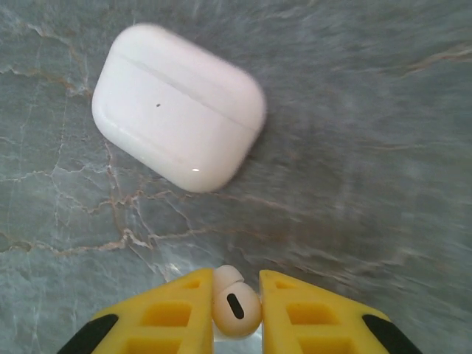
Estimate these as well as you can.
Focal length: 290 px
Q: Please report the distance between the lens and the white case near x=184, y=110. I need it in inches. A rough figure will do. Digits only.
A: 4
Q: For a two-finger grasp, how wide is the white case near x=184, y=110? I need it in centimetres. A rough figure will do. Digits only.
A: 6
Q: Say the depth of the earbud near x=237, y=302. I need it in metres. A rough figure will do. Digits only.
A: 0.08
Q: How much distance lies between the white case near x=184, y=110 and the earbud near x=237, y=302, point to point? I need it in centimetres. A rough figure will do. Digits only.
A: 6
